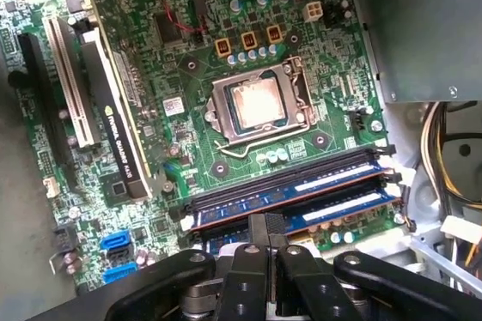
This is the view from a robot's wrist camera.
Question: length the processor socket at x=257, y=104 please
Use centimeters. Tell me briefly.
Answer: Measured along its longest side, the processor socket at x=257, y=104 is about 7.5 cm.

Question: How much jaw opening does the processor socket at x=257, y=104 require? Use centimeters. Tell me briefly.
Answer: The breadth of the processor socket at x=257, y=104 is about 4.7 cm.

Question: Quick one: depth of the green motherboard at x=257, y=29? Use centimeters. Tell me briefly.
Answer: The distance between the lens and the green motherboard at x=257, y=29 is 24.0 cm.

